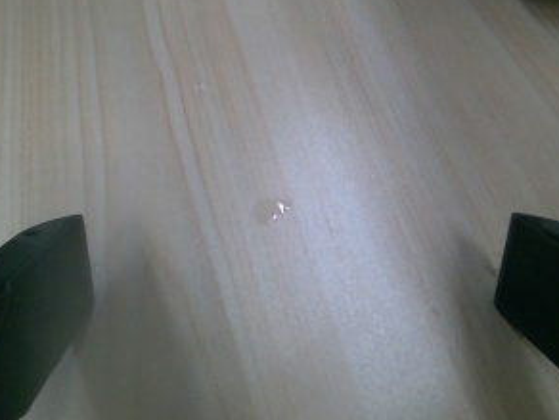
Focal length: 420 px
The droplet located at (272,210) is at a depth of 11cm.
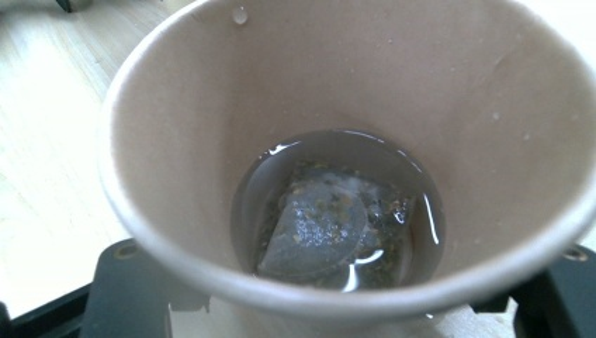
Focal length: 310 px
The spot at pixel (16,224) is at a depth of 14cm.
